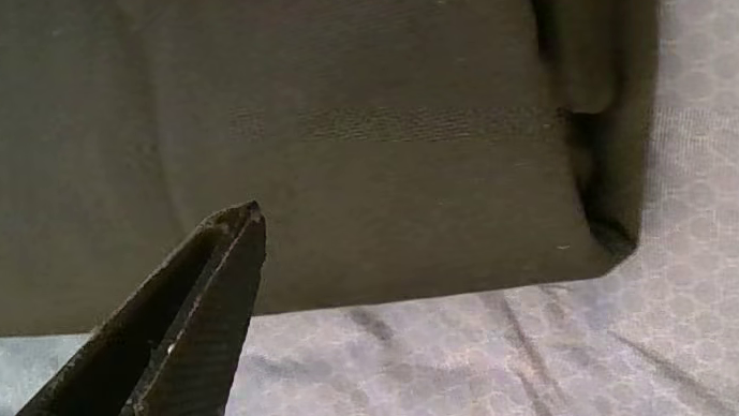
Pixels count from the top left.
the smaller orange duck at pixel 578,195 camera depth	No smaller orange duck in view
folded garment in frame	Y
point 296,67 camera distance	182 mm
point 515,212 observed depth	173 mm
